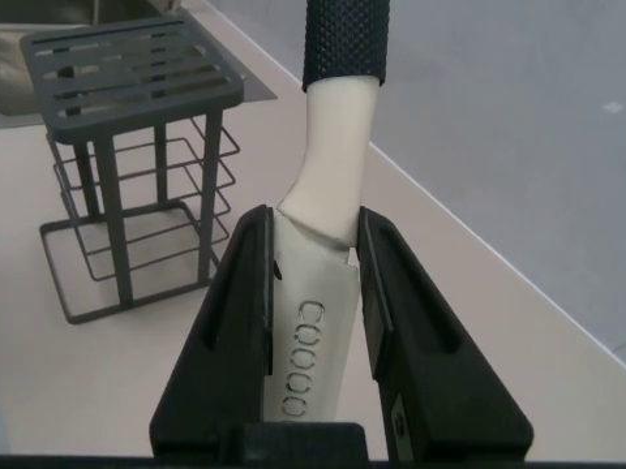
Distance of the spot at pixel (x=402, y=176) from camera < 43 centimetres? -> Nope
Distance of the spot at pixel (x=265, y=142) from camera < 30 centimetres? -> Nope
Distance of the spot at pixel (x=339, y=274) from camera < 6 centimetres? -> Nope
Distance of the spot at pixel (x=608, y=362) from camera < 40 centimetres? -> Nope
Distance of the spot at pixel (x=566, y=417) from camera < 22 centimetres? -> Nope
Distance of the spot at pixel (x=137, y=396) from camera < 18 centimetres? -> Nope
